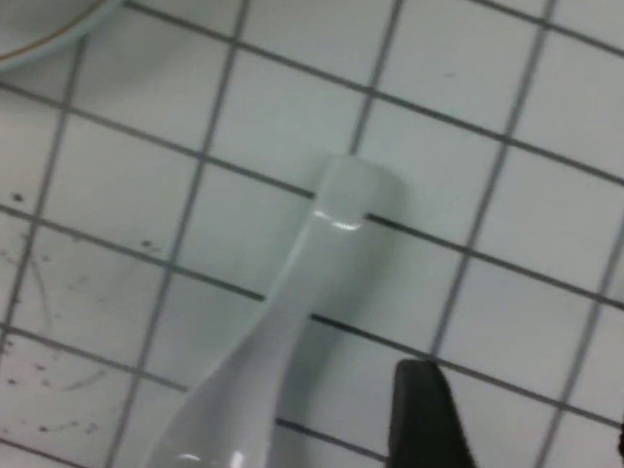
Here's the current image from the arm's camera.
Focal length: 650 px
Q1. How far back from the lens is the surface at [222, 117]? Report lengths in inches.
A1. Maybe 8.7 inches.

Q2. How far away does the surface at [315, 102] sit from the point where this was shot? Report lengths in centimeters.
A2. The depth is 22.1 centimeters.

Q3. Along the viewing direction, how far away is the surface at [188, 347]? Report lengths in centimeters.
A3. Roughly 22.7 centimeters from the viewpoint.

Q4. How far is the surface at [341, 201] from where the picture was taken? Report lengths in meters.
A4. Close to 0.223 meters.

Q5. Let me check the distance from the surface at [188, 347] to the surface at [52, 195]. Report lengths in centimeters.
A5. Around 7.0 centimeters.

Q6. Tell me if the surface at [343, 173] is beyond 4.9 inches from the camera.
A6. Yep.

